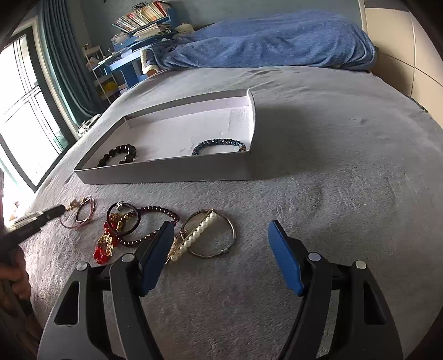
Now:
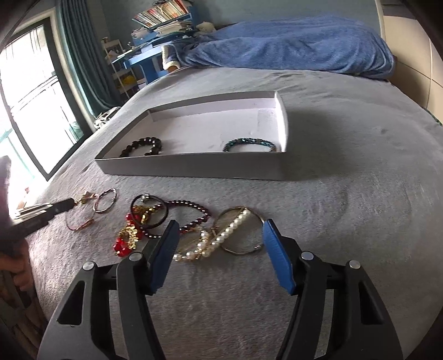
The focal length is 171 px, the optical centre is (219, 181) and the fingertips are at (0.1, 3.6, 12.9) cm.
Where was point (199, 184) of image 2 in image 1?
[169, 189]
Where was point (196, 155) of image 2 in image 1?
[167, 160]
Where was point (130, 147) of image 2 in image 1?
[107, 156]
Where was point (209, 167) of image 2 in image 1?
[179, 171]
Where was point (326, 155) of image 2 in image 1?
[299, 151]
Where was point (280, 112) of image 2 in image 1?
[251, 110]
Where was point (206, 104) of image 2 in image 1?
[180, 107]
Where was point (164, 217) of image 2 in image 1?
[137, 224]
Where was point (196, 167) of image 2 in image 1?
[167, 172]
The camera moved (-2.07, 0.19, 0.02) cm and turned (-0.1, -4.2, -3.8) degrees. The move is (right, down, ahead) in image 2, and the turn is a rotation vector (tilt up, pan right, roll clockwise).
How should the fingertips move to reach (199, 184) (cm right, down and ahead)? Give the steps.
Same point in image 1: (169, 189)
Lens distortion: too large to triangulate
Depth ~ 19.0 cm
Right of the camera = (x - centre x) * depth / focal length = (199 - 219) * 19.0 / 171 = -2.2 cm
Down from the camera = (y - centre y) * depth / focal length = (184 - 181) * 19.0 / 171 = 0.3 cm
Offset = (right, down, depth) - fingertips = (-2.2, 0.3, 19.0) - (0.1, 3.6, 12.9) = (-2.3, -3.3, 6.1) cm
Between the fingers? no
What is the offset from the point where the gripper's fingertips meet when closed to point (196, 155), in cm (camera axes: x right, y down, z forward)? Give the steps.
Same point in image 1: (167, 160)
Lens distortion: too large to triangulate
Depth ~ 16.8 cm
Right of the camera = (x - centre x) * depth / focal length = (196 - 219) * 16.8 / 171 = -2.3 cm
Down from the camera = (y - centre y) * depth / focal length = (155 - 181) * 16.8 / 171 = -2.6 cm
Offset = (right, down, depth) - fingertips = (-2.3, -2.6, 16.8) - (0.1, 3.6, 12.9) = (-2.4, -6.2, 3.9) cm
Between the fingers? no
